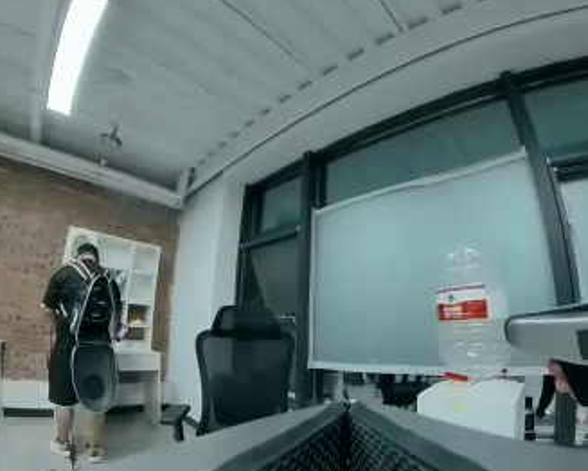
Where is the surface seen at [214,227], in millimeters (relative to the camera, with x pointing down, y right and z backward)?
(-87, -779, -2703)

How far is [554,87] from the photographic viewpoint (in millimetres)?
1145

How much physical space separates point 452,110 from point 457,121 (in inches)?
3.45

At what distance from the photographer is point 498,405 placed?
48.8 cm

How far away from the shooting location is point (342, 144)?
2177 mm

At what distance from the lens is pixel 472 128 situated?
1.510 metres

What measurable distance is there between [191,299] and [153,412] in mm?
1272

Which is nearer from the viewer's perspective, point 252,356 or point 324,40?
point 252,356

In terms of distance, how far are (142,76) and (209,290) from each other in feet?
6.119

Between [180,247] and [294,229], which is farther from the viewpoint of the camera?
[180,247]

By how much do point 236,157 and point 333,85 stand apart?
3.754 feet

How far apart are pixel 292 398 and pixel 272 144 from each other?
207.8 cm

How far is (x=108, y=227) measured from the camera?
110.93 inches

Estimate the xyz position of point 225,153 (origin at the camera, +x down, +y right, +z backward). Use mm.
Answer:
(-823, -690, -2742)

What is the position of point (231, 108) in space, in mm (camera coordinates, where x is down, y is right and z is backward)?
(-1089, -554, -2297)

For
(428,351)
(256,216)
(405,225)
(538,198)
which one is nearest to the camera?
(538,198)

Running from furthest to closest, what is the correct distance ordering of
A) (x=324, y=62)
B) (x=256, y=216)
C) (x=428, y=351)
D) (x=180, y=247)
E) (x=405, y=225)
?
(x=180, y=247) > (x=256, y=216) > (x=324, y=62) > (x=405, y=225) > (x=428, y=351)

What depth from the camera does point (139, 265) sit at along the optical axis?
2.804m

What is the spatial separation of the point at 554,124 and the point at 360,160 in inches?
54.26

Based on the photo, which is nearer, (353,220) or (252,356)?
(252,356)

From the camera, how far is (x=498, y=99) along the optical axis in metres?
1.407

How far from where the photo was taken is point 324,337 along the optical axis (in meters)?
1.844

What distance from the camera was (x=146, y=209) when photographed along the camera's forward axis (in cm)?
318.0
